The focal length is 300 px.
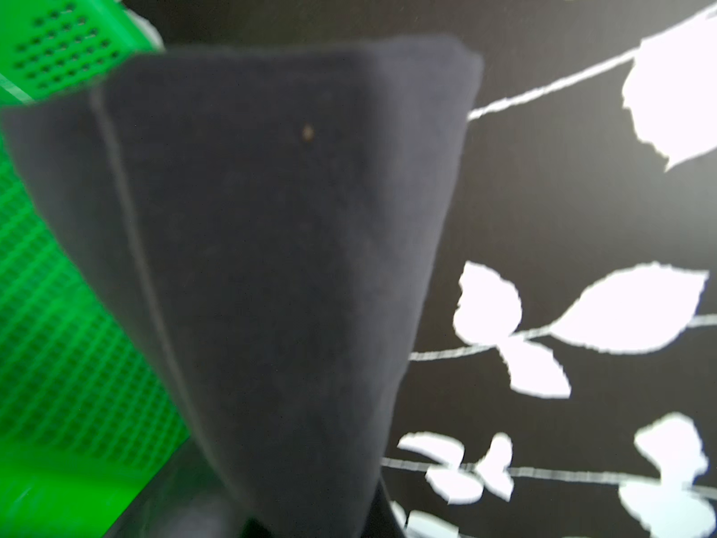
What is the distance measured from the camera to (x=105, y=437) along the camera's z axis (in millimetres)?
203

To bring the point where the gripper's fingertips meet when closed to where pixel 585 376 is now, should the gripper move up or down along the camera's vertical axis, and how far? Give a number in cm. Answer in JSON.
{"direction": "down", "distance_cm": 4.6}

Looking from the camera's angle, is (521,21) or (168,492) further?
(521,21)

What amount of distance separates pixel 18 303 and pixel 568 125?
15.51 inches

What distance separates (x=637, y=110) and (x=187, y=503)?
311mm

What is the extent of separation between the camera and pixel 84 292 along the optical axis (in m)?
0.208

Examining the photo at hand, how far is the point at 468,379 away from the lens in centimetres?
34.4

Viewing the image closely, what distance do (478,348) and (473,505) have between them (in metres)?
0.274

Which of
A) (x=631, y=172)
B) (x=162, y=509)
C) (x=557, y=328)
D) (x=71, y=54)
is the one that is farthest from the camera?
(x=557, y=328)

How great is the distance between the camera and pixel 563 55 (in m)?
0.216

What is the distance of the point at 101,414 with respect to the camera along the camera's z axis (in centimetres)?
20.3

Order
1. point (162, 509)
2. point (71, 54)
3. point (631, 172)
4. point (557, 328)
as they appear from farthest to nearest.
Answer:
point (557, 328) > point (631, 172) > point (71, 54) > point (162, 509)

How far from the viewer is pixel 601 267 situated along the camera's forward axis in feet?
0.868

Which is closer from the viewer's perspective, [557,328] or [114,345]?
[114,345]

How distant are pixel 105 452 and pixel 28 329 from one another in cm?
9.5

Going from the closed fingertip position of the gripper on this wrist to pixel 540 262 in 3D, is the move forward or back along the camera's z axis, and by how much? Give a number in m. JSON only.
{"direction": "forward", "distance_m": 0.177}

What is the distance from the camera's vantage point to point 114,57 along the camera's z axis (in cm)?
19.5

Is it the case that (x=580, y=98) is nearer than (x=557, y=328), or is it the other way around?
(x=580, y=98)

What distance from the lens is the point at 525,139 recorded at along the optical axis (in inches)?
9.46

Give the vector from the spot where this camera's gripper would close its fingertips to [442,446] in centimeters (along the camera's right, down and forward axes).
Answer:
(11.8, 17.4, 32.4)

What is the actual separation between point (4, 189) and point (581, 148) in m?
0.405

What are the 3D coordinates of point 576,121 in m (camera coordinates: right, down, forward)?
(0.154, -0.099, 0.230)

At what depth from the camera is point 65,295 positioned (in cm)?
19.8

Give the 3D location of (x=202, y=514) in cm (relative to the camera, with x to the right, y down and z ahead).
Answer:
(-3.2, 4.6, 5.9)

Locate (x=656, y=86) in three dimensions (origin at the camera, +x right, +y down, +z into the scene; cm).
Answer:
(19.2, -11.1, 21.3)

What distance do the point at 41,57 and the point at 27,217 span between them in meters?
0.104

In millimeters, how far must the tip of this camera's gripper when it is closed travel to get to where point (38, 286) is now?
232
